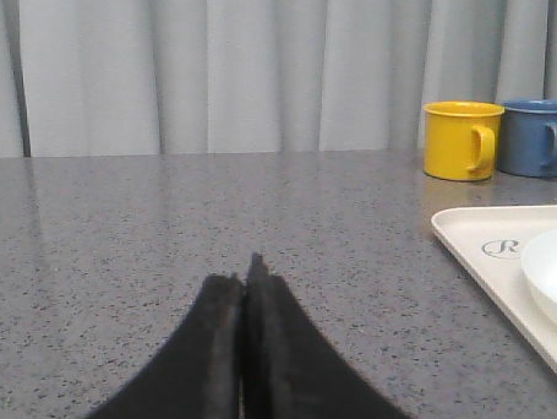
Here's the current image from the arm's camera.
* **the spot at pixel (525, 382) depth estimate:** 293 mm
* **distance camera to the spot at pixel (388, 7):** 690 mm
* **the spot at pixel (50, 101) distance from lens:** 679 mm
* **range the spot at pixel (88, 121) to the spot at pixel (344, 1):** 327 mm
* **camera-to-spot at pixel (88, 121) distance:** 693 mm
